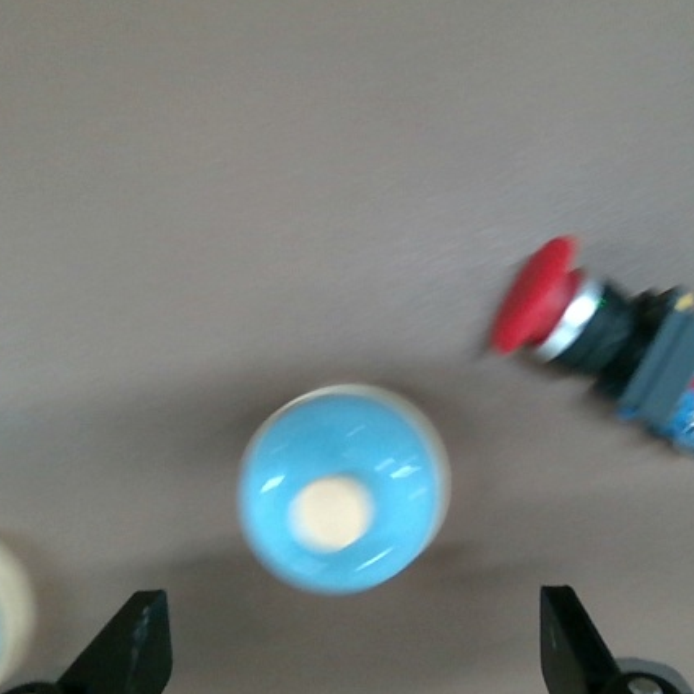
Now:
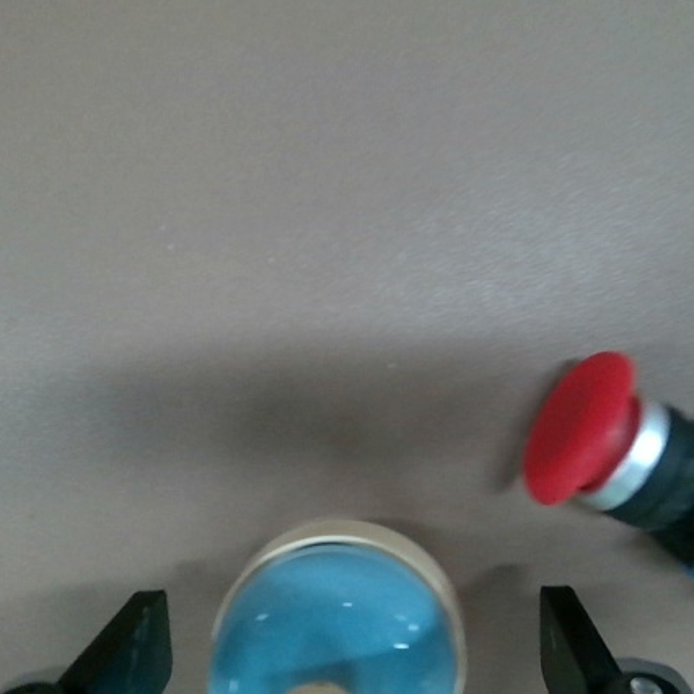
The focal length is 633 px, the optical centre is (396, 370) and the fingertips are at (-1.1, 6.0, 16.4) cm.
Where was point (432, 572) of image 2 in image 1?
[422, 420]
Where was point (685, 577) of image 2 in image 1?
[617, 429]
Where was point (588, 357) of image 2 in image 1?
[542, 247]
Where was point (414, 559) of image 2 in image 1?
[408, 409]
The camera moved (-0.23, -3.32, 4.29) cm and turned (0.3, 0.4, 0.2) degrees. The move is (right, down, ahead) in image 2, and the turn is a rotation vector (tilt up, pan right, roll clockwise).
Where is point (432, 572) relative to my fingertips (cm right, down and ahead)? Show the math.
Same point in image 1: (422, 420)
Lens distortion: small
Without the rotation = (422, 420) rotated by (-0.3, -0.4, -0.2) degrees = (418, 423)
Disparity in y = 423 - 572 = -149 px
Pixels from centre = 423 - 370 = 53 px
Depth = (focal length * move down - pixels from centre * move ahead) / disparity = (633 * (-3.32) - 53 * 4.29) / (-149) = (-2101.56 - 227.37) / (-149) = -2328.93 / (-149) = 15.6 cm
Right of the camera = (x - centre x) * depth / focal length = (432 - 396) * 15.6 / 633 = 0.9 cm
Down from the camera = (y - centre y) * depth / focal length = (572 - 370) * 15.6 / 633 = 5.0 cm
Offset = (right, down, depth) - fingertips = (0.9, 5.0, 15.6) - (-1.1, 6.0, 16.4) = (2.0, -1.0, -0.8) cm
Is that point where the fingertips would close? maybe
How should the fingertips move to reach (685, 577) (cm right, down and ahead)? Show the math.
Same point in image 1: (617, 429)
Lens distortion: small
Without the rotation = (617, 429) rotated by (-0.3, -0.4, -0.2) degrees = (612, 431)
Disparity in y = 431 - 577 = -146 px
Pixels from centre = 431 - 370 = 61 px
Depth = (focal length * move down - pixels from centre * move ahead) / disparity = (633 * (-3.32) - 61 * 4.29) / (-146) = (-2101.56 - 261.69) / (-146) = -2363.25 / (-146) = 16.2 cm
Right of the camera = (x - centre x) * depth / focal length = (685 - 396) * 16.2 / 633 = 7.4 cm
Down from the camera = (y - centre y) * depth / focal length = (577 - 370) * 16.2 / 633 = 5.3 cm
Offset = (right, down, depth) - fingertips = (7.4, 5.3, 16.2) - (-1.1, 6.0, 16.4) = (8.5, -0.7, -0.2) cm
Is that point where the fingertips would close? no
